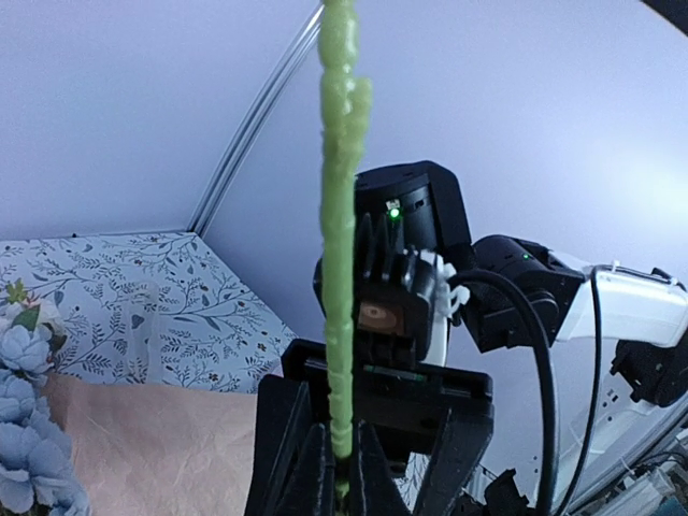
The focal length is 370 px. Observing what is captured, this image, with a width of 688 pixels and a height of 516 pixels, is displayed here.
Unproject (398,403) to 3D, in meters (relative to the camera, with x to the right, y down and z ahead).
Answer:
(0.023, 0.062, 0.140)

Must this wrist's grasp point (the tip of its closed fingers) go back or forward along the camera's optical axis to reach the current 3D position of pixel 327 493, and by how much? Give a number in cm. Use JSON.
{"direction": "back", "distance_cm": 2.8}

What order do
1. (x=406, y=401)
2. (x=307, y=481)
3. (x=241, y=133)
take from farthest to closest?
(x=241, y=133), (x=406, y=401), (x=307, y=481)

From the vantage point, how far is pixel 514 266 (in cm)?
21.4

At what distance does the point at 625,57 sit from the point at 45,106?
899 millimetres

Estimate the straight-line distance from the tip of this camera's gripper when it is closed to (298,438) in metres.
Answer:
0.054

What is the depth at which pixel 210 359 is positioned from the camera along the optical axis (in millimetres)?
484

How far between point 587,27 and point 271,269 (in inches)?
30.60

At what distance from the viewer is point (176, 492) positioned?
259 mm

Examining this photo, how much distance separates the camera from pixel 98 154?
1.539 feet

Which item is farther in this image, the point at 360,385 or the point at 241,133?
the point at 241,133

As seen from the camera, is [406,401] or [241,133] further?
[241,133]

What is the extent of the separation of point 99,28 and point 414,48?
0.521 metres

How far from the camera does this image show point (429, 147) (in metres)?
0.602

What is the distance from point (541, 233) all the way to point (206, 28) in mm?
634

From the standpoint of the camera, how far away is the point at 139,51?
414 mm

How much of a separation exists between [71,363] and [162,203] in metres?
0.409

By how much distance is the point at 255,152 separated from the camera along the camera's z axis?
0.742 meters

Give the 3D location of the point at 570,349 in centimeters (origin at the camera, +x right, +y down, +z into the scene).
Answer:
(40.2, 17.0, 54.1)

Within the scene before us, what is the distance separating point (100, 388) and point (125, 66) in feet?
1.396

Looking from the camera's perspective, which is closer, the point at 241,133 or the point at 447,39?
the point at 447,39

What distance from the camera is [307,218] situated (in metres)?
0.704

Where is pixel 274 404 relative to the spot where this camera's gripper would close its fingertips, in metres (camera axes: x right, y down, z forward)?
(-0.028, 0.011, 0.048)

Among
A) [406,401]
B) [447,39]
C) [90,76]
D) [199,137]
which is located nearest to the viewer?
[406,401]

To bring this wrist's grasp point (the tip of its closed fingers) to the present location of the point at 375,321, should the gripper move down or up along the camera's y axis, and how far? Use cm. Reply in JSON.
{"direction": "up", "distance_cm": 2.9}

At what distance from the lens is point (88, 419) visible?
286 millimetres

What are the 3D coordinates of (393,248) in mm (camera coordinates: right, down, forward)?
(15, -1, 104)
